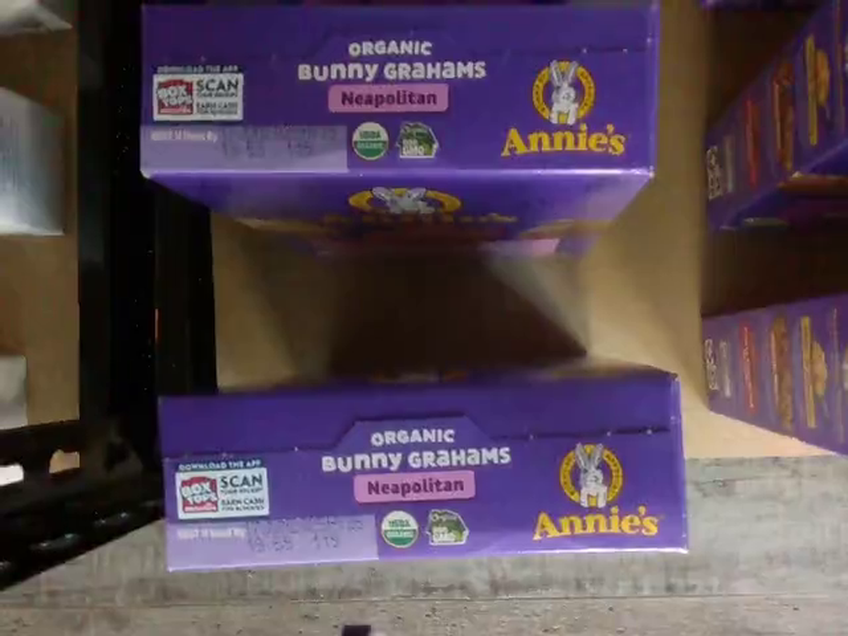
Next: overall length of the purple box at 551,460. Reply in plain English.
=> I'd say 134 millimetres.
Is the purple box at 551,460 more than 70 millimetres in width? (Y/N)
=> N
